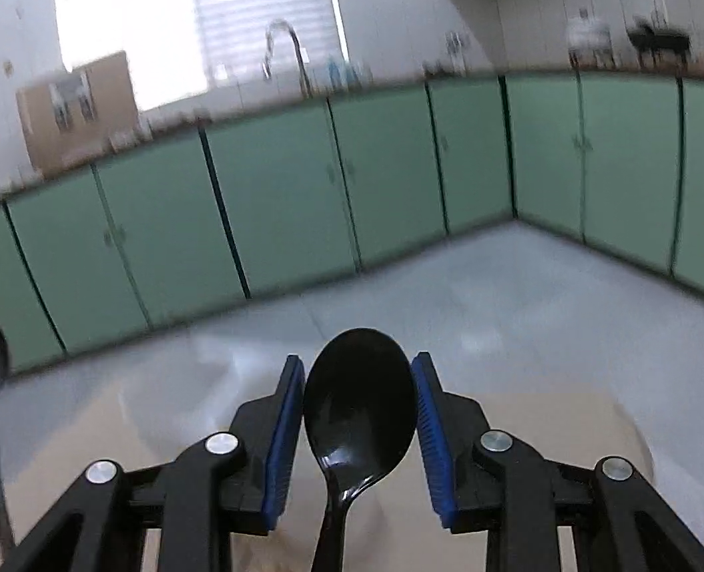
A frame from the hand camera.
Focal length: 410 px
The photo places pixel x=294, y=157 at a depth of 1.5 m.
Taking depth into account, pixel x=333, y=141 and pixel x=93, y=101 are 1.0 m apart.
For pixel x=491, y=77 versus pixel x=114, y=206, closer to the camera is pixel x=114, y=206.
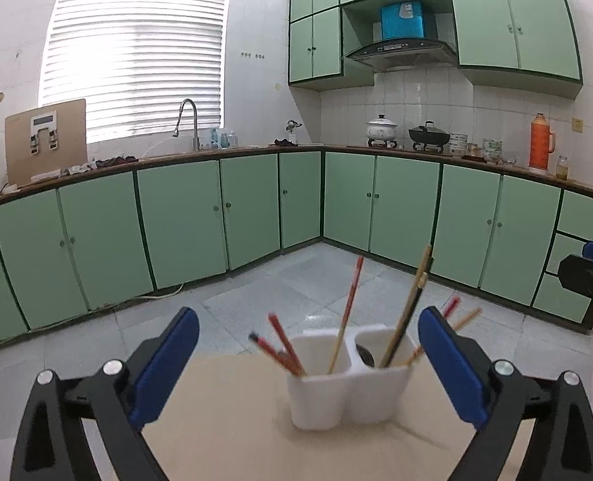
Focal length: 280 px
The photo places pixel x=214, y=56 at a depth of 1.8 m.
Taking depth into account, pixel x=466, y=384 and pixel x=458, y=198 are 1.6 m apart.
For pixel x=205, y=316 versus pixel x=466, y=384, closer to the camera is pixel x=466, y=384.
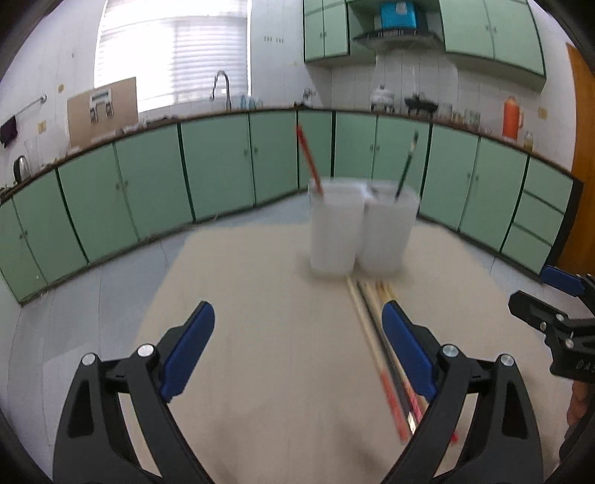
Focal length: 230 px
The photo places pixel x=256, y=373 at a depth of 0.2 m.
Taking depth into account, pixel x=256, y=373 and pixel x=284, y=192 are 1.8 m apart.
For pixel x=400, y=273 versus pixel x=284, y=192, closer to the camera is pixel x=400, y=273.
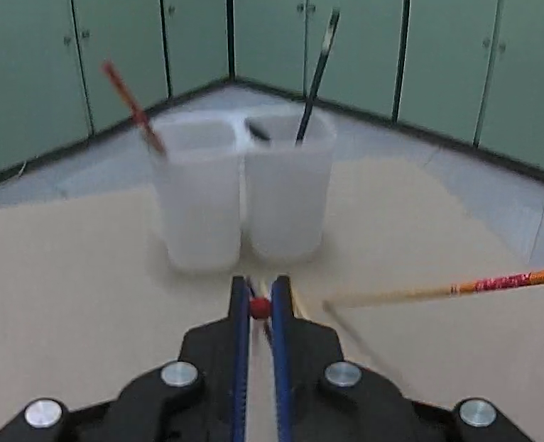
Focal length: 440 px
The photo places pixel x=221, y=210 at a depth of 0.4 m.
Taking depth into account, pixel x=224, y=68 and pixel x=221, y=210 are 2.0 m apart.
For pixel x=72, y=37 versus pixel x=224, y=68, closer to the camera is pixel x=72, y=37.
